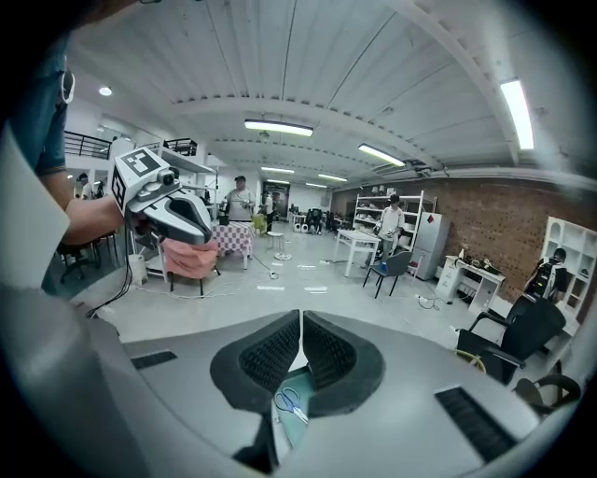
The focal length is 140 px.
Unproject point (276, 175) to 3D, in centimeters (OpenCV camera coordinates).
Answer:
(-113.3, -335.3, 649.5)

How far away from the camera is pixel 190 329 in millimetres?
1238

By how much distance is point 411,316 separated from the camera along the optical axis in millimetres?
1800

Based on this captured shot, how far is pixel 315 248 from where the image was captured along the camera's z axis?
4902mm

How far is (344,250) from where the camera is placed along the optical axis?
5.092 meters

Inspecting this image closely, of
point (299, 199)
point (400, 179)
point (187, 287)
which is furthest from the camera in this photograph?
point (299, 199)

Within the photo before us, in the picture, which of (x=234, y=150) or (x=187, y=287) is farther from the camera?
(x=234, y=150)

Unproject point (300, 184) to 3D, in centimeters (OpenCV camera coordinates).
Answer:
(5.9, -286.3, 656.2)

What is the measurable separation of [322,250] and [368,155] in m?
3.643

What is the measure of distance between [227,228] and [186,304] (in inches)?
59.96

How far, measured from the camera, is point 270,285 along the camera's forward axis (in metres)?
2.430

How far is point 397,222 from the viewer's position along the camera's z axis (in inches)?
112.42

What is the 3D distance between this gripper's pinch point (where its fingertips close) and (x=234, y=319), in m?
1.888

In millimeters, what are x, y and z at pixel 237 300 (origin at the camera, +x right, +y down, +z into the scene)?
(-923, 845, 1917)

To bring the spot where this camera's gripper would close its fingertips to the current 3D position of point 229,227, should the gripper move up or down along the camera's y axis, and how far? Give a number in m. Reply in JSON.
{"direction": "up", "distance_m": 0.360}

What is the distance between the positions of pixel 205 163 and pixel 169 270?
3.794 m

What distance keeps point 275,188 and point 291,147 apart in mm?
2410

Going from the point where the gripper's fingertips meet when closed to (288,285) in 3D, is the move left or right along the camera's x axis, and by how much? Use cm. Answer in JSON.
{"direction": "left", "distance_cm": 19.2}

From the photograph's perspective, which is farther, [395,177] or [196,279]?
[395,177]

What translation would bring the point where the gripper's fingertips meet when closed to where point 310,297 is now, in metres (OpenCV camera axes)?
(0.179, 0.832, 2.116)

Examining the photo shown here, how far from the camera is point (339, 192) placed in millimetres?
6670

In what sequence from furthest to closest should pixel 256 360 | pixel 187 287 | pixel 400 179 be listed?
pixel 400 179
pixel 187 287
pixel 256 360

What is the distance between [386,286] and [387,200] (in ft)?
12.342

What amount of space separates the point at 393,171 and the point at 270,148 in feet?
14.985

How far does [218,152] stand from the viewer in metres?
4.901

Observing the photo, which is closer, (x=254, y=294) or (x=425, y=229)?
(x=254, y=294)

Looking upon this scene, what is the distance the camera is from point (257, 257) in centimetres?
361.4
